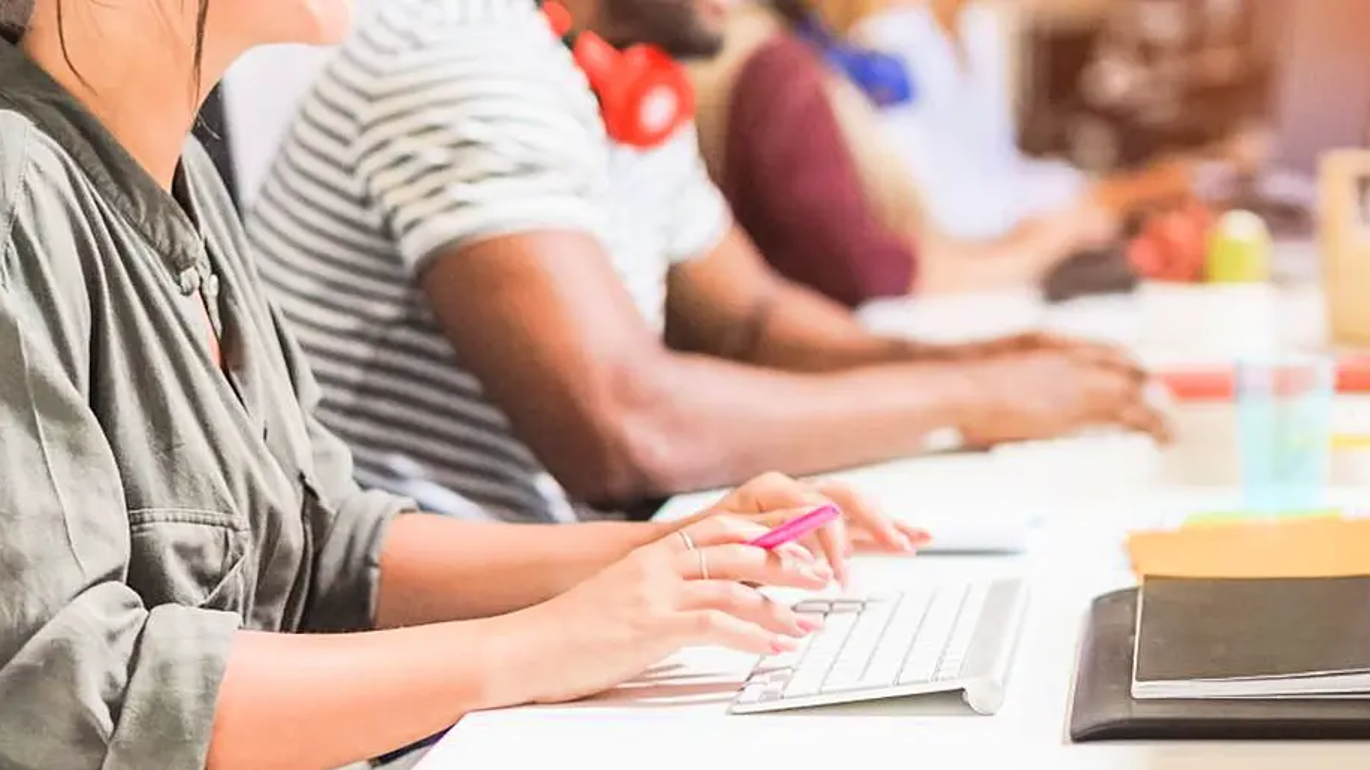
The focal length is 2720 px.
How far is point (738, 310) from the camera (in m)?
2.101
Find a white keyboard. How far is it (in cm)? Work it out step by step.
Location: (898, 648)
Endpoints: (738, 693), (1020, 621)
Size in pixels = sqrt((1020 - 738)^2 + (693 - 621)^2) = 291 px
Actual size ≈ 15.6 cm
Depth = focal length * actual size / size in pixels = 2720 * 15.6 / 291 = 145.8 cm
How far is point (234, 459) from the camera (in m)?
1.487
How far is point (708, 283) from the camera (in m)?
2.074
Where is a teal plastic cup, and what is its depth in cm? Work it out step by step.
Location: (1284, 431)
Endpoints: (1282, 513), (1288, 356)
Size in pixels = sqrt((1288 - 1282)^2 + (513 - 356)^2) = 157 px
Actual size ≈ 10.6 cm
Depth = focal length * actual size / size in pixels = 2720 * 10.6 / 157 = 183.6 cm
